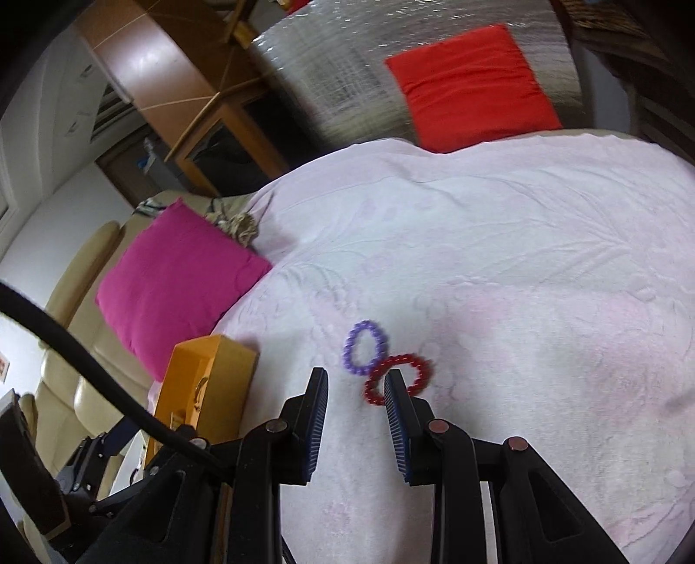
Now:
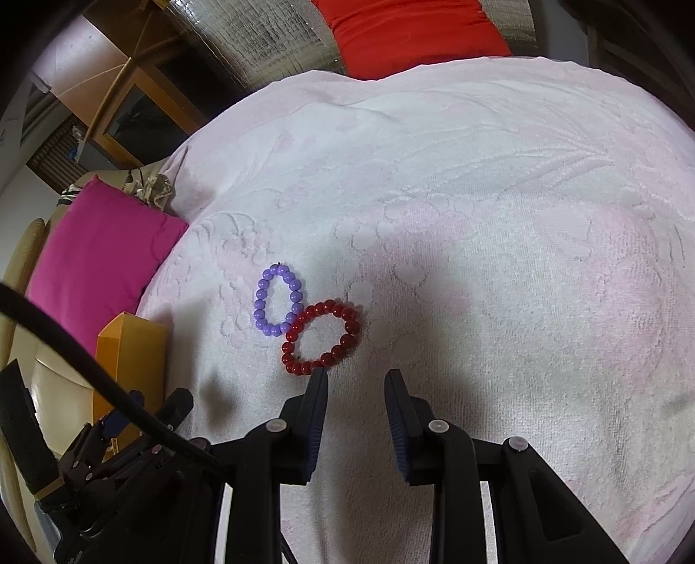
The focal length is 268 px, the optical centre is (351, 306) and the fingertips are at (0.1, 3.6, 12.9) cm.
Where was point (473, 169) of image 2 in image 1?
[520, 262]
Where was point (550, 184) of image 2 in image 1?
[573, 276]
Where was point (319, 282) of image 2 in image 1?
[400, 339]
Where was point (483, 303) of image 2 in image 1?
[514, 365]
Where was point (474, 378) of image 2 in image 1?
[502, 415]
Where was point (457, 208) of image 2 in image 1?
[504, 295]
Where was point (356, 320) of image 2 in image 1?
[426, 370]
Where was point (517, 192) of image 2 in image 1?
[547, 285]
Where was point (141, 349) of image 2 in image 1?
[231, 368]
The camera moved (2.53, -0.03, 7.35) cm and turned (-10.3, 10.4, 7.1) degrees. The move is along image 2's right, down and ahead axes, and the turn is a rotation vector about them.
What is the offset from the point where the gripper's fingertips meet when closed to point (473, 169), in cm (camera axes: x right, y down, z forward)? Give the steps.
Match in image 1: (520, 262)
Lens distortion: too large to triangulate
Estimated depth: about 17.2 cm
Right of the camera: about 9.4 cm
Down from the camera: about -10.6 cm
From the fingertips = (right, down, depth) - fingertips = (9.4, -10.6, 17.2) - (0.1, 3.6, 12.9) = (9.3, -14.2, 4.3) cm
Between the fingers? no
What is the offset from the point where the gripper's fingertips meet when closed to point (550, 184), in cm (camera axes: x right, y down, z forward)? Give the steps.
Match in image 1: (573, 276)
Lens distortion: too large to triangulate
Estimated depth: about 13.5 cm
Right of the camera: about 14.0 cm
Down from the camera: about -8.6 cm
From the fingertips = (right, down, depth) - fingertips = (14.0, -8.6, 13.5) - (0.1, 3.6, 12.9) = (13.9, -12.2, 0.6) cm
Between the fingers? no
